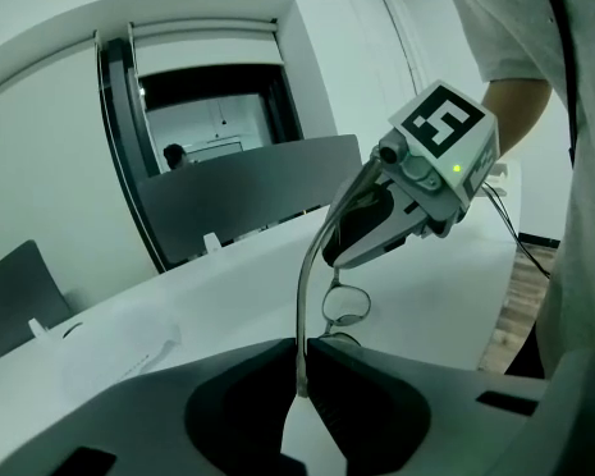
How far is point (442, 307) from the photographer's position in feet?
0.543

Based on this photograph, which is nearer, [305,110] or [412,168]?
[412,168]

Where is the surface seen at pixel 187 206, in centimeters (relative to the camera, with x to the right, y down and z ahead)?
(-30.0, -8.8, 48.8)

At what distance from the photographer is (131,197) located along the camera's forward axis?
597 millimetres

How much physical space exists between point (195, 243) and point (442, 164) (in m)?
0.567

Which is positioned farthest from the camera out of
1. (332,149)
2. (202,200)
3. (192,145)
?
(192,145)

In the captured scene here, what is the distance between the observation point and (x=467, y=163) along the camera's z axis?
0.343ft

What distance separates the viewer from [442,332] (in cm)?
14.0

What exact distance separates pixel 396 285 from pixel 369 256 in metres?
0.081

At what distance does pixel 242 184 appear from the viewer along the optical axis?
1.822 feet

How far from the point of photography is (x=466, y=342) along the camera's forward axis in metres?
0.120

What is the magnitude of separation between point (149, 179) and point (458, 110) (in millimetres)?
602

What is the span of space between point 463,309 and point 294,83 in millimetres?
1142

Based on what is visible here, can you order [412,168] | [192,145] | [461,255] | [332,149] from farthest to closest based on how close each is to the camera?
[192,145], [332,149], [461,255], [412,168]

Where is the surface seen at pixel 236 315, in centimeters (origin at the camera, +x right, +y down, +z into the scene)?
(-8.5, 10.6, 24.8)

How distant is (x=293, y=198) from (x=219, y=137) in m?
0.765

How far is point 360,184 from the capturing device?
19.6 centimetres

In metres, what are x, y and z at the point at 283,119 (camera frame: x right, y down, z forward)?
(-0.080, -0.663, 0.993)

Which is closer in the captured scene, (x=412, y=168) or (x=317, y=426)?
(x=317, y=426)

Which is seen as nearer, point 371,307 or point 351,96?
point 371,307

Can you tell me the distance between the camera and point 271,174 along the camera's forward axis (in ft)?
1.955

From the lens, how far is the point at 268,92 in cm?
97.6

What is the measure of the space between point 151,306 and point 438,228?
47.4 centimetres
